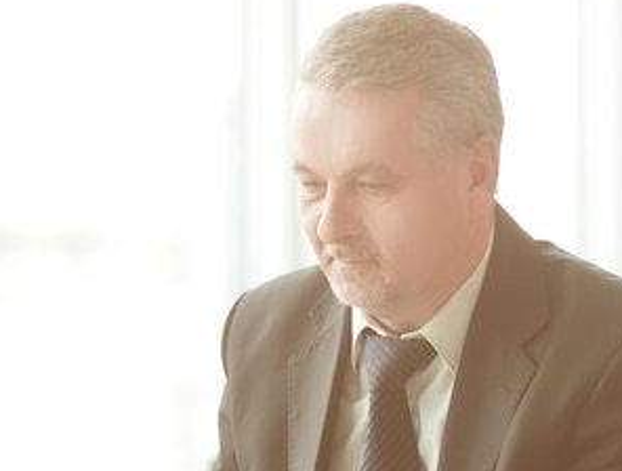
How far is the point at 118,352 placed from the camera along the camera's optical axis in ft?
13.5

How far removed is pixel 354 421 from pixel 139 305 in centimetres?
197

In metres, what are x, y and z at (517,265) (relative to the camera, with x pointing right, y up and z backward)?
(0.22, -0.03, -2.18)

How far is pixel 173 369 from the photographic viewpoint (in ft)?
13.8

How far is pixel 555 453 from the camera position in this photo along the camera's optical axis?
2.03 metres

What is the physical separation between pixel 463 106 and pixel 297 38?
2.38m

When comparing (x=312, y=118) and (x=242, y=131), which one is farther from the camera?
(x=242, y=131)

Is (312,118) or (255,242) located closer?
(312,118)

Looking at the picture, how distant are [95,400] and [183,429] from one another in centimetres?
24

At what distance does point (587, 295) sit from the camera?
2119mm

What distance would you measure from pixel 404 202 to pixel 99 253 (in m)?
2.08

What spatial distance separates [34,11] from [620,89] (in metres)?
1.65

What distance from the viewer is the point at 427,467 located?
214cm

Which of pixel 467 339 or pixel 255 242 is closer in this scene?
pixel 467 339

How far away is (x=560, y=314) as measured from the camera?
2.11 m

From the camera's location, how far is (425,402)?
7.19 ft

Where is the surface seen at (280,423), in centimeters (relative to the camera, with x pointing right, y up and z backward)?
(-3, -21, -226)

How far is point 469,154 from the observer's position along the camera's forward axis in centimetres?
212

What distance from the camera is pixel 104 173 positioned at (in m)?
4.11

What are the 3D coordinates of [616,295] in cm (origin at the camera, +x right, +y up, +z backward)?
(31, -6, -211)

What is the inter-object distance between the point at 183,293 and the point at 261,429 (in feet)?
6.60
